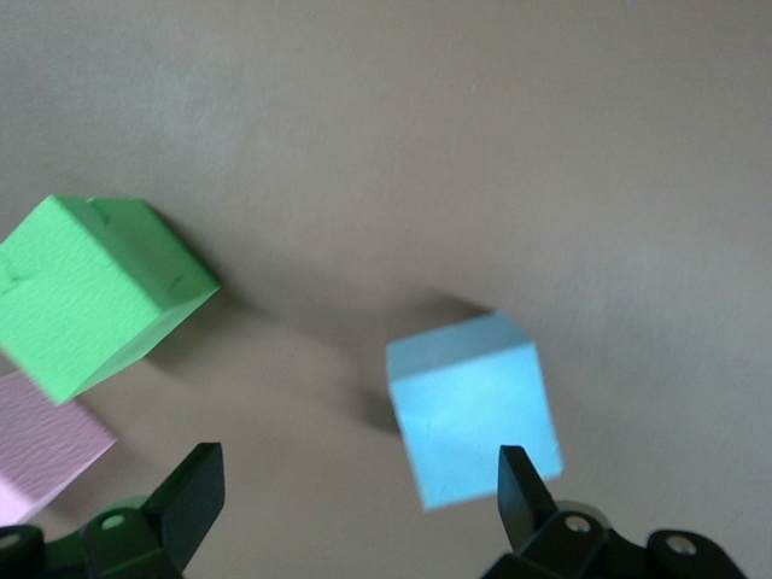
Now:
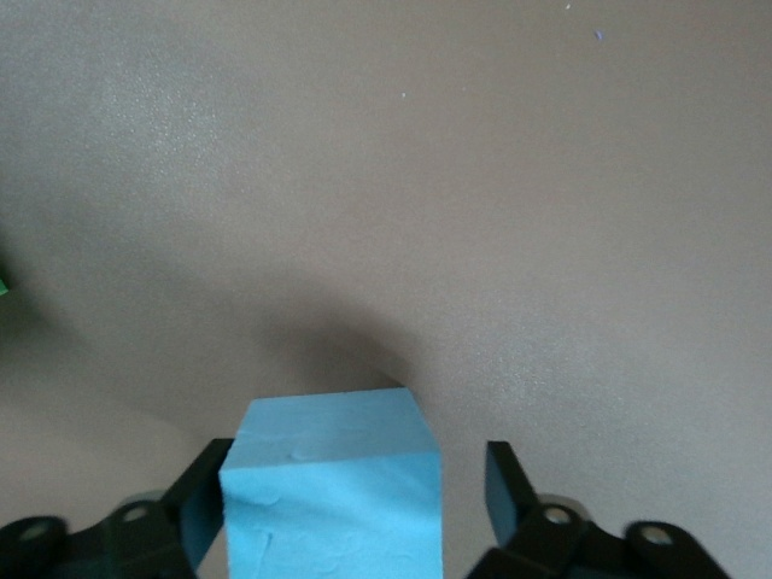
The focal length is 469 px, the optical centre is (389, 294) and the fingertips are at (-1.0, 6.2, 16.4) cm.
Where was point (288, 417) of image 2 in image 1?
[417, 349]
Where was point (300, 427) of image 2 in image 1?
[429, 353]
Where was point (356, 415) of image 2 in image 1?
[465, 339]
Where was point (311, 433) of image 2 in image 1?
[438, 354]
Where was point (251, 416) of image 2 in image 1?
[390, 353]
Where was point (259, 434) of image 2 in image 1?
[403, 361]
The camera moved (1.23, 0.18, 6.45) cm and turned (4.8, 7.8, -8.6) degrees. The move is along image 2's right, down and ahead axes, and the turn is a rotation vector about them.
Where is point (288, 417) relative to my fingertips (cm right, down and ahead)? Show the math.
Match in image 1: (417, 349)
Lens distortion: small
Without the rotation = (417, 349) rotated by (-4.8, -7.8, 8.6) degrees = (342, 388)
Shift in x = 342 - 288 = 54 px
Pixels from centre = 342 - 389 = -47 px
Depth = (focal length × move right - pixels from centre × move ahead) / shift = (469 × 1.23 - (-47) × 6.45) / 54 = (576.87 - (-303.15)) / 54 = 880.02 / 54 = 16.3 cm
Right of the camera = (x - centre x) × depth / focal length = (288 - 389) × 16.3 / 469 = -3.5 cm
Down from the camera = (y - centre y) × depth / focal length = (417 - 294) × 16.3 / 469 = 4.3 cm
Offset = (right, down, depth) - fingertips = (-3.5, 4.3, 16.3) - (-1.0, 6.2, 16.4) = (-2.5, -1.9, -0.1) cm
Between the fingers? no
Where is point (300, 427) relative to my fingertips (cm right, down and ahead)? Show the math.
Match in image 1: (429, 353)
Lens distortion: small
Without the rotation = (429, 353) rotated by (-4.8, -7.8, 8.6) degrees = (353, 394)
Shift in x = 353 - 300 = 53 px
Pixels from centre = 353 - 389 = -36 px
Depth = (focal length × move right - pixels from centre × move ahead) / shift = (469 × 1.23 - (-36) × 6.45) / 53 = (576.87 - (-232.2)) / 53 = 809.07 / 53 = 15.3 cm
Right of the camera = (x - centre x) × depth / focal length = (300 - 389) × 15.3 / 469 = -2.9 cm
Down from the camera = (y - centre y) × depth / focal length = (427 - 294) × 15.3 / 469 = 4.3 cm
Offset = (right, down, depth) - fingertips = (-2.9, 4.3, 15.3) - (-1.0, 6.2, 16.4) = (-1.9, -1.9, -1.1) cm
Between the fingers? no
